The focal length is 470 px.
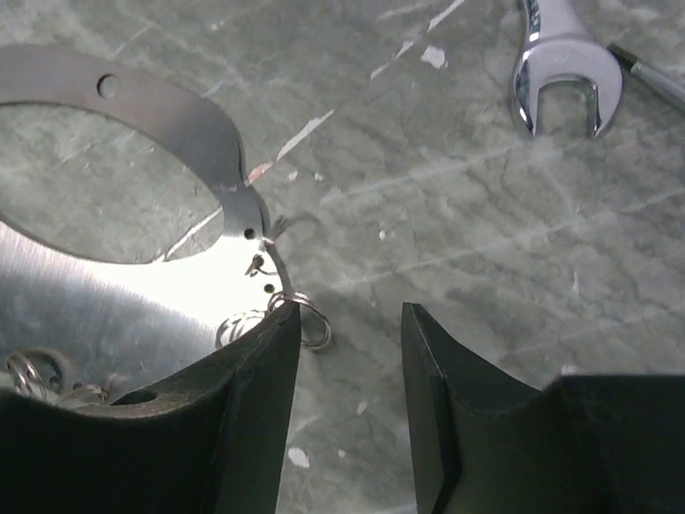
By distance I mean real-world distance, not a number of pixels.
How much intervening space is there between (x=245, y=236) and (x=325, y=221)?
29 mm

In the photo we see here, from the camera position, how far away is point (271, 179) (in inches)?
6.31

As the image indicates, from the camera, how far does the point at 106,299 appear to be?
0.564 ft

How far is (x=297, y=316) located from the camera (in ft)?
0.464

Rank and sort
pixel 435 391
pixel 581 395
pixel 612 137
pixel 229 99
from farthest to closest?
pixel 229 99, pixel 612 137, pixel 435 391, pixel 581 395

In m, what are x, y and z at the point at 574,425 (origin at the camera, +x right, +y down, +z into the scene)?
(0.016, 0.012, 0.032)

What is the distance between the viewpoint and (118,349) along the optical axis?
0.172 m

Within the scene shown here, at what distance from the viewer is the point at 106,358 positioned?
0.172 m

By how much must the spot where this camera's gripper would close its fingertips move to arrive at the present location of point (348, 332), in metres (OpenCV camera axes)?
(-0.001, 0.007, 0.008)

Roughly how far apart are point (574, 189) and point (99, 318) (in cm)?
17.0

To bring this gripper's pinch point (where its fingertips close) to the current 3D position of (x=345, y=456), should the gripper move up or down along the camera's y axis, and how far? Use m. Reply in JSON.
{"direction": "down", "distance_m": 0.050}

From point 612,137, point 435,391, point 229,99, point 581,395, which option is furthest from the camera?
point 229,99

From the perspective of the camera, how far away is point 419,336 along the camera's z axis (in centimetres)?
10.7

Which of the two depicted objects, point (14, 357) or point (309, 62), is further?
point (14, 357)

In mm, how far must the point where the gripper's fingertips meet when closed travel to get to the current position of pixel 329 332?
14

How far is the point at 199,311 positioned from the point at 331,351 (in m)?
0.049

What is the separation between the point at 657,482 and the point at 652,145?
143 millimetres

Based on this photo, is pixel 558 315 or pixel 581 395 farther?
pixel 558 315

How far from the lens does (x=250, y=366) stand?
0.092m

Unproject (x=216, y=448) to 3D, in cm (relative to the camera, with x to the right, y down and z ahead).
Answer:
(-1.8, 2.8, 6.9)

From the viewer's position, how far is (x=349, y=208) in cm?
15.6

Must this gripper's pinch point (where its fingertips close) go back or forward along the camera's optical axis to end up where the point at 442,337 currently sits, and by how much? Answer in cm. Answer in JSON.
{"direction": "back", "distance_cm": 4.4}

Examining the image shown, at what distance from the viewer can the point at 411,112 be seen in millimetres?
151

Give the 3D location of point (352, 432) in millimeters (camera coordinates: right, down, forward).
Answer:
(4, 59, 158)

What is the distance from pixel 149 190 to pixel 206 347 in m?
0.059

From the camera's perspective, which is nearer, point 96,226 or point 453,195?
point 453,195

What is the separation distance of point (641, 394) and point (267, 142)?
0.476 feet
